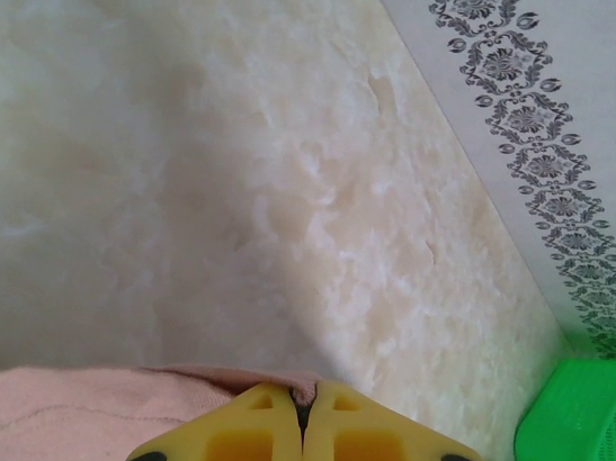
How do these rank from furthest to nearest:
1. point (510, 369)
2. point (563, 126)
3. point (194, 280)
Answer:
point (510, 369) → point (563, 126) → point (194, 280)

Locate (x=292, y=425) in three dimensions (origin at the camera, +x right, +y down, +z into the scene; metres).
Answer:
(-0.003, 0.032, 0.071)

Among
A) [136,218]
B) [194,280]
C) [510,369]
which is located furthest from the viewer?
[510,369]

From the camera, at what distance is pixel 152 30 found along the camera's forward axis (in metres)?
0.243

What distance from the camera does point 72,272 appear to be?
21.6cm

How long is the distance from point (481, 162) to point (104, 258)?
380 mm

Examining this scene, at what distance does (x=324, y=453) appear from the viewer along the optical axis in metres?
0.063

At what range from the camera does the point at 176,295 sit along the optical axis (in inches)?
9.93

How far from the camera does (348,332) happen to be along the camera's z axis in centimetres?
34.9

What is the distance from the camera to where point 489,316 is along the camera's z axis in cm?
50.5

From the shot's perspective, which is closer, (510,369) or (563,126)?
(563,126)

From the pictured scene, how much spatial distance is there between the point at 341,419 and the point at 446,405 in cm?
42.3

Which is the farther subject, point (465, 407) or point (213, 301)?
point (465, 407)

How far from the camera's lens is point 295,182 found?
0.311m

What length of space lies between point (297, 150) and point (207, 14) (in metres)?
0.101

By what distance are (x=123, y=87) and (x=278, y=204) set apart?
0.389 feet

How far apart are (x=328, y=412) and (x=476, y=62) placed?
370 mm

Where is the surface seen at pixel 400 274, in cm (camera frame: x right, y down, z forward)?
(8.1, 3.9, 39.2)

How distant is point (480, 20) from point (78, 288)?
33.6 cm

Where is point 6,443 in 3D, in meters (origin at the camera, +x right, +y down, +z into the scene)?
(-0.128, 0.090, 0.180)

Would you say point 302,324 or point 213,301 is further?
point 302,324

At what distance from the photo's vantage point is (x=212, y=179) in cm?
26.8

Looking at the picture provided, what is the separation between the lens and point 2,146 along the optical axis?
196 mm
